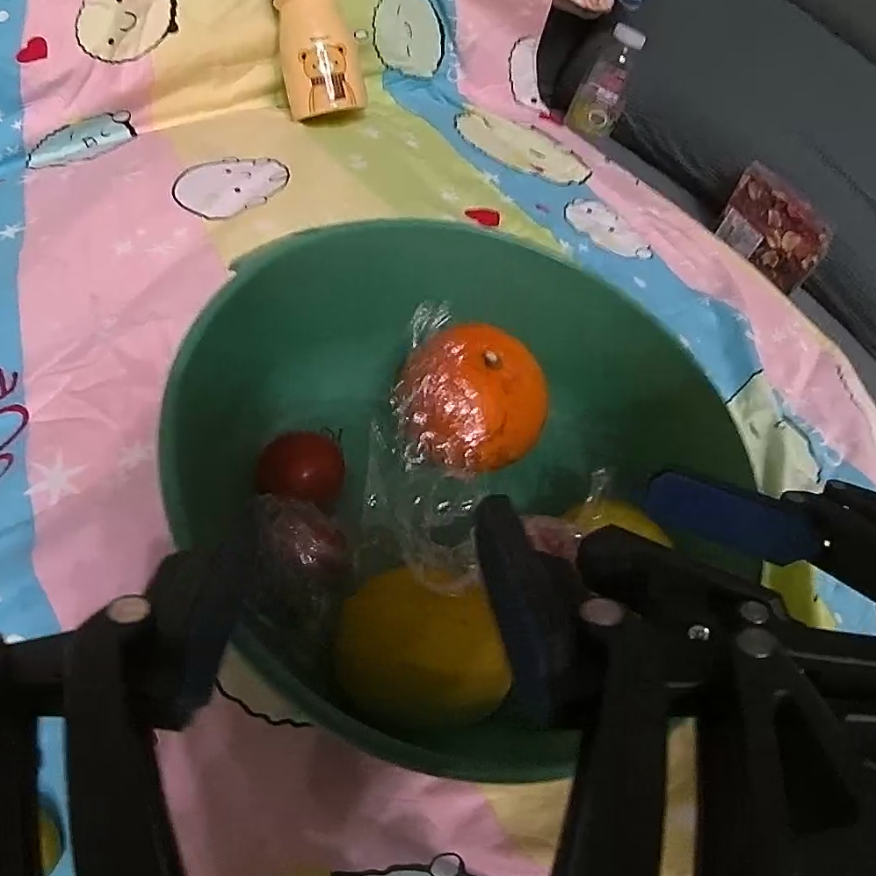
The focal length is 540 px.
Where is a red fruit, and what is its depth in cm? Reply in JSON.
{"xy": [305, 465], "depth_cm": 19.6}
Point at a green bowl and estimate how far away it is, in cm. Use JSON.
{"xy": [305, 342], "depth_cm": 21.3}
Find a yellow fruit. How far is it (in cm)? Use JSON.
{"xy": [422, 659], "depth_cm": 13.5}
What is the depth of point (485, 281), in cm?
23.3
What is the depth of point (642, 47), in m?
0.535
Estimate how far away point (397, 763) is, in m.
0.093
